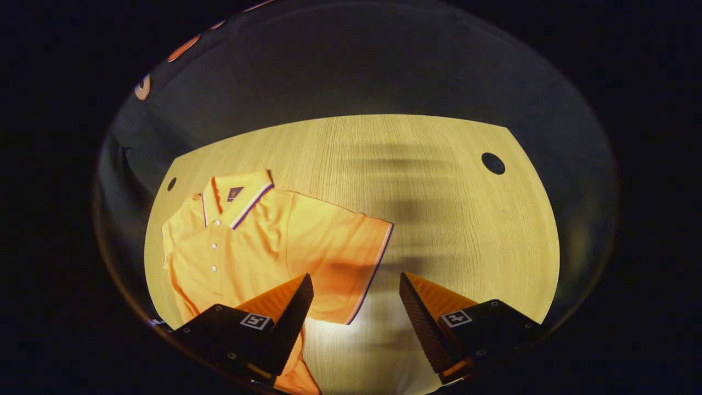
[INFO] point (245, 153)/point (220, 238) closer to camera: point (220, 238)
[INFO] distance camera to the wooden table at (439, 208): 21.4 centimetres
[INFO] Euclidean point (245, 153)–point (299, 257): 28.3 centimetres
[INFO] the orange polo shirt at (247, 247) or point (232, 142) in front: the orange polo shirt at (247, 247)
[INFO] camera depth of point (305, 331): 16.2 centimetres
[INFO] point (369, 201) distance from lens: 23.4 centimetres
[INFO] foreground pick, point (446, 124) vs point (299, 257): point (299, 257)
